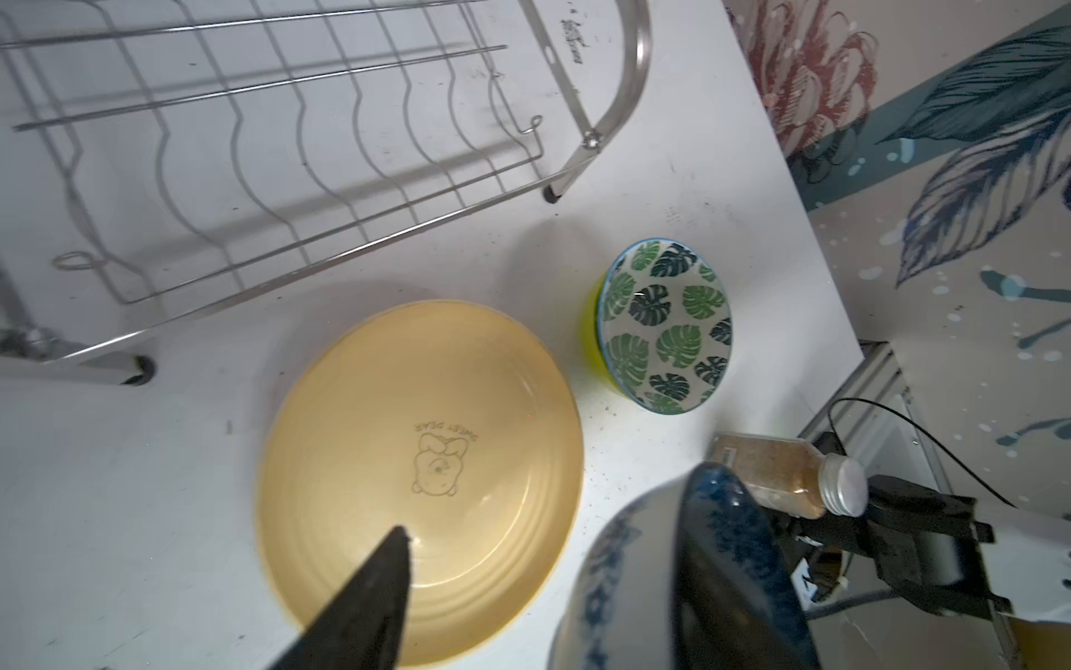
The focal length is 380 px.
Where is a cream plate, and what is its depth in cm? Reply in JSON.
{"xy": [425, 434], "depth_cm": 24.8}
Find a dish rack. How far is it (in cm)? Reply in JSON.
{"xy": [258, 138], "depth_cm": 25.2}
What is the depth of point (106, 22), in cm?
22.7
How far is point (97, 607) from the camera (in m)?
0.193
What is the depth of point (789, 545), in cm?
39.5
